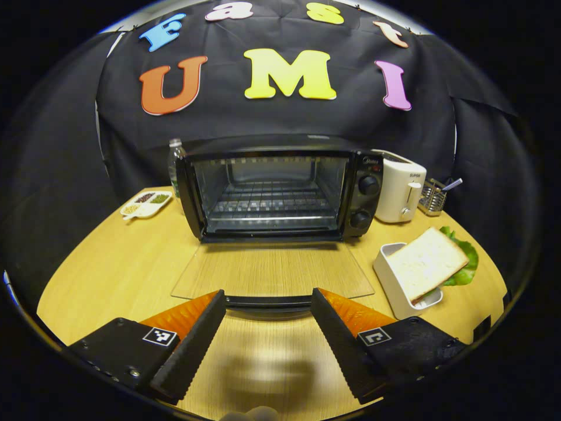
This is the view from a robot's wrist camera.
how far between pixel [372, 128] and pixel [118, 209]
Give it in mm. 989 millimeters.
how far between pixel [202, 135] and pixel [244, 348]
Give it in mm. 687 millimeters.
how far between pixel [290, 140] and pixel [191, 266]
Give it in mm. 318 millimeters.
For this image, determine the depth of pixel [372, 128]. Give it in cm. 60.1 centimeters.
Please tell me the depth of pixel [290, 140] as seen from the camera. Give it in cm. 32.8 centimeters.
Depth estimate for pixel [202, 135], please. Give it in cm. 57.8 centimeters.
